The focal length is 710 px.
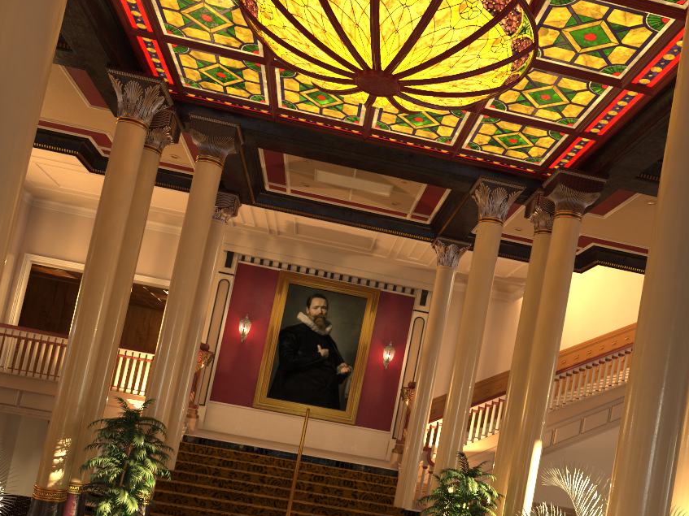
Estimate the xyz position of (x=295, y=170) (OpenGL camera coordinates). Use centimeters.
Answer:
(-81, 141, -1217)

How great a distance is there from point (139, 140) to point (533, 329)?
564cm

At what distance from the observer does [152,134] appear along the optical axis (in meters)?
9.89

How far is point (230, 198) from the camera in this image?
42.5ft

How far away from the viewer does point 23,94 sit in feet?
13.5

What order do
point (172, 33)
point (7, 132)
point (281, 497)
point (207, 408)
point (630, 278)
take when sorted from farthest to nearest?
point (630, 278) → point (207, 408) → point (281, 497) → point (172, 33) → point (7, 132)

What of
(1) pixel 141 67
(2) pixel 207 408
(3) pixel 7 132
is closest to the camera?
(3) pixel 7 132

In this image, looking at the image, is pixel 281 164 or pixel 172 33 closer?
pixel 172 33

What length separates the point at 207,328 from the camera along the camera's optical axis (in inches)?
697

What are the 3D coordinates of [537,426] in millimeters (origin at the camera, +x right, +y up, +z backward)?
(2436, -2082, -8502)

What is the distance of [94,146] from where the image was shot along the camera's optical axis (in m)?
13.1

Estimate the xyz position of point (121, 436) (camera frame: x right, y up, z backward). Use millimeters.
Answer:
(-2571, -2081, -8211)

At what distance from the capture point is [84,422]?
904cm

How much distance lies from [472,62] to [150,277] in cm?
1251

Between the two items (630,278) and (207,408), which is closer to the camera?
(207,408)

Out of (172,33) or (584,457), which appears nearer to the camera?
(172,33)

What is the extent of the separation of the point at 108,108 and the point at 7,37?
7413mm

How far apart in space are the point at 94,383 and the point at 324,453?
710cm

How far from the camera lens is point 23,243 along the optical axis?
1794 centimetres

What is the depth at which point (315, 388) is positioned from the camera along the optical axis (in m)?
17.3

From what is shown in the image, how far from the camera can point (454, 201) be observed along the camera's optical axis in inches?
464

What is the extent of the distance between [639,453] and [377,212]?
9872 mm

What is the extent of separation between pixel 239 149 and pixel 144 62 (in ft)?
6.50
